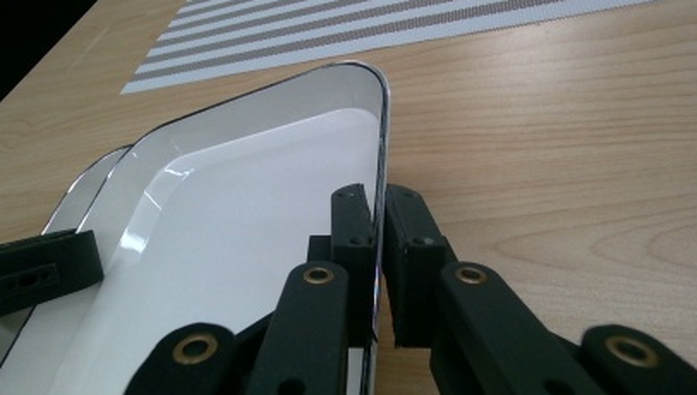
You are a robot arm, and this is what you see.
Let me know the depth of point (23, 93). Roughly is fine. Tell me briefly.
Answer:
Roughly 14 in.
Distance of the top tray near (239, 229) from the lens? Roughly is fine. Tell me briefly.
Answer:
6 in from the camera.
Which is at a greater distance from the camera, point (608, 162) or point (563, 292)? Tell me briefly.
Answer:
The farther one is point (608, 162).
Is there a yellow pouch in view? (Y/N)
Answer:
N
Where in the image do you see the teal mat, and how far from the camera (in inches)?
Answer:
The camera can't see the teal mat from here.
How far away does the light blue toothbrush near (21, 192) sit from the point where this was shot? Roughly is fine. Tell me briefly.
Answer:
I can't see the light blue toothbrush here.
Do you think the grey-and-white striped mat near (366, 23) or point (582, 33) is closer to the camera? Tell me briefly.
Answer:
That's point (582, 33).
